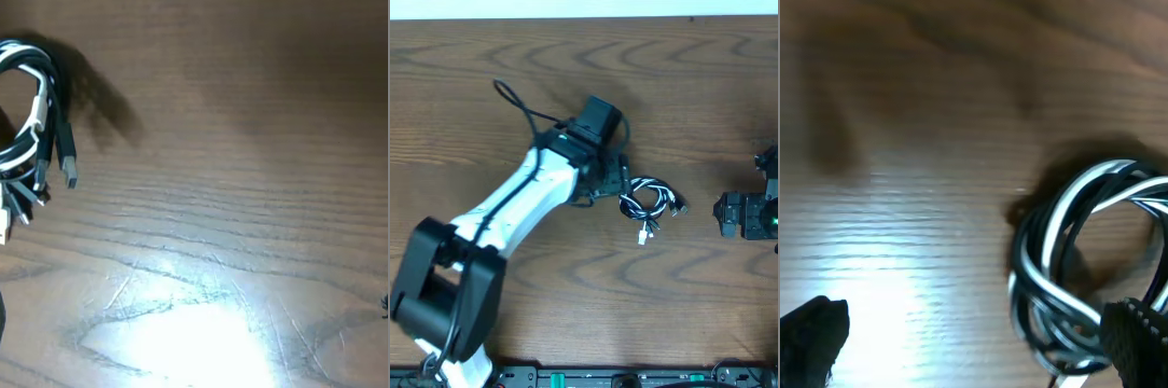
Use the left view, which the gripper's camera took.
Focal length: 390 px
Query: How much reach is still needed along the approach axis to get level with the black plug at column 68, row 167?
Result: 13 cm
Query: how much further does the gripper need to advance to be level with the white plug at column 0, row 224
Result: 14 cm
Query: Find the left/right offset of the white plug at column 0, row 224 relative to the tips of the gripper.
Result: left by 12 cm
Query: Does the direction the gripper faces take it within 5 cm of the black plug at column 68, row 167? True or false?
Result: false
